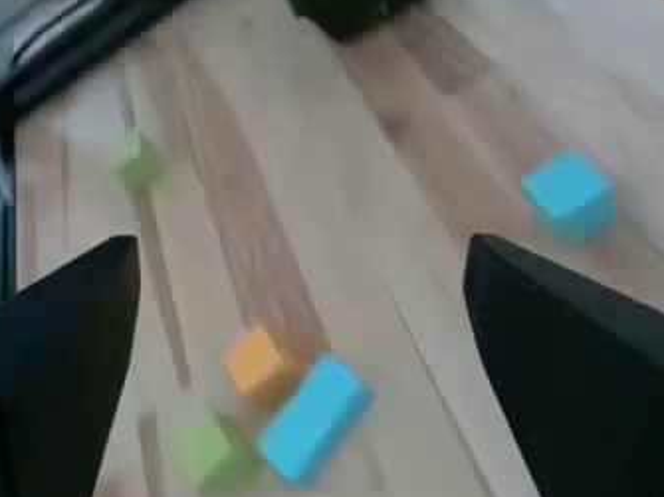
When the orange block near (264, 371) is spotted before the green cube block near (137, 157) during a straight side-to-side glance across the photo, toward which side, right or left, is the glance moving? left
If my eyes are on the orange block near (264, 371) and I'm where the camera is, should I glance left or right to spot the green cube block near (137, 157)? left
